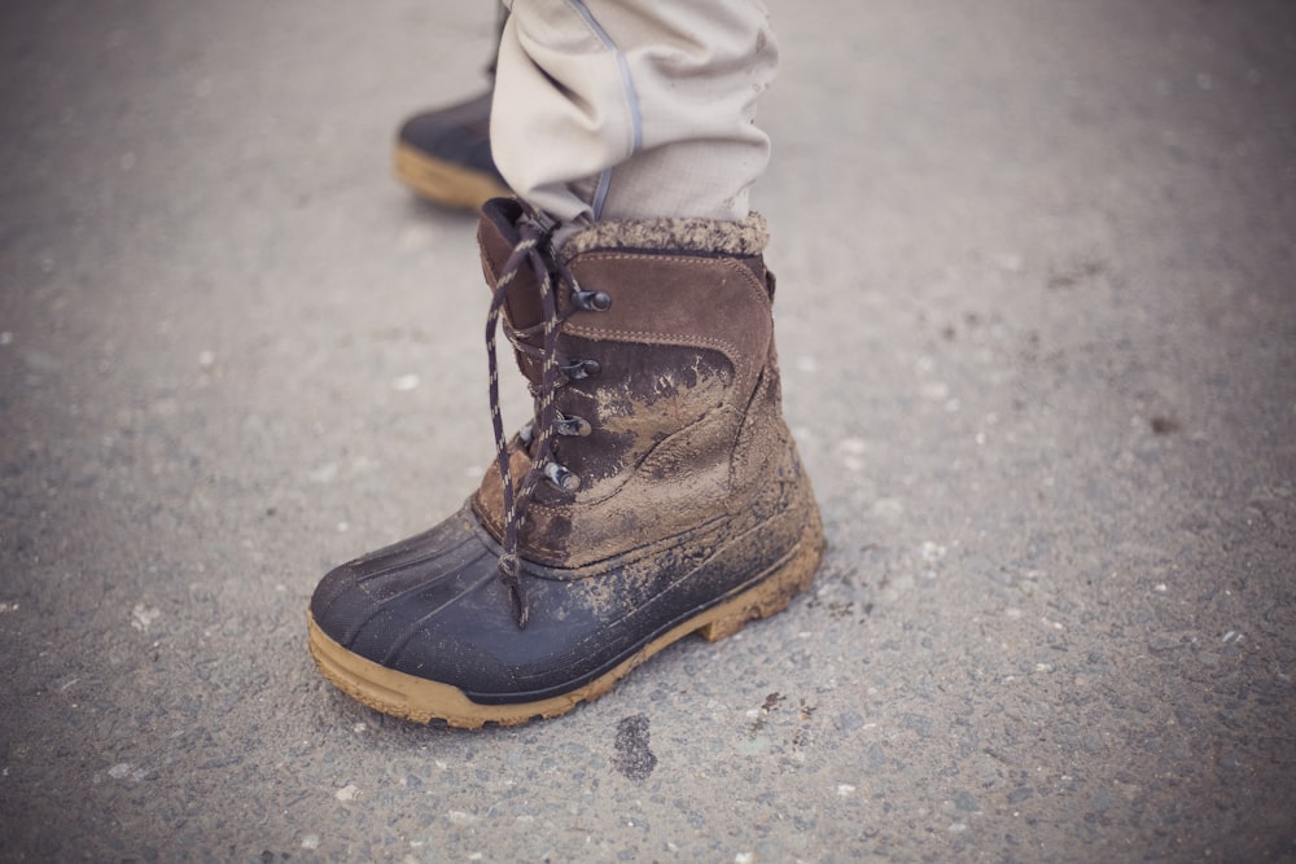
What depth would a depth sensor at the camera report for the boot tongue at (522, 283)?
Estimated at 74.5 centimeters.
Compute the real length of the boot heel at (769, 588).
Around 9.2 centimeters, longest side.
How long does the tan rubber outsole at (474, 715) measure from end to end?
About 26.6 centimeters, I think.
